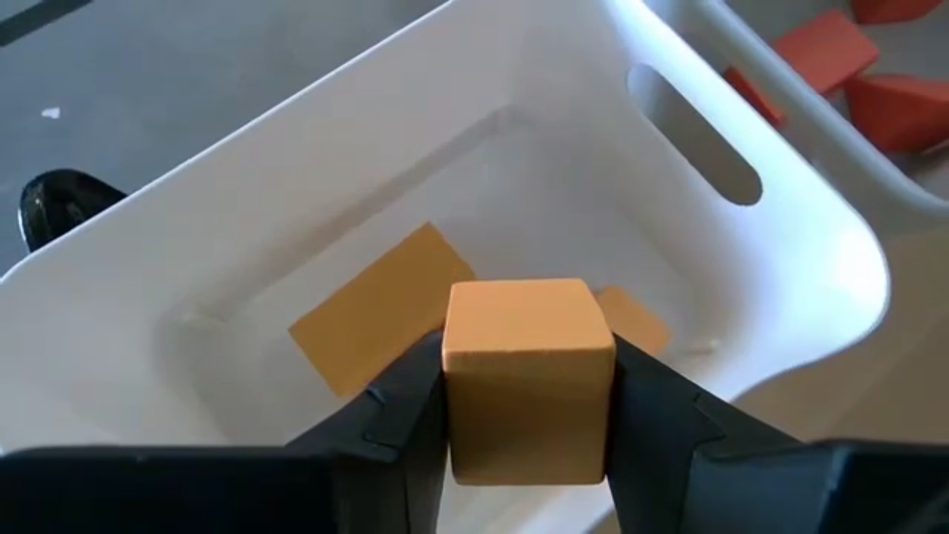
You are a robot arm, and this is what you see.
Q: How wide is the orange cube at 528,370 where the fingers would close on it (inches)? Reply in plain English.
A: To fit around the orange cube at 528,370, the fingers should spread 1.1 in.
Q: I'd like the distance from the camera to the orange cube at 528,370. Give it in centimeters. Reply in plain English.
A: From the viewpoint of this photo, the orange cube at 528,370 is 8.1 cm away.
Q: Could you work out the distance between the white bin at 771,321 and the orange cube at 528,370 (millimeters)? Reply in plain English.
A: The straight-line distance between the white bin at 771,321 and the orange cube at 528,370 is 112 mm.
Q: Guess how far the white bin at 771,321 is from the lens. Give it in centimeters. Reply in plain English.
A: The white bin at 771,321 is at a depth of 15.3 cm.
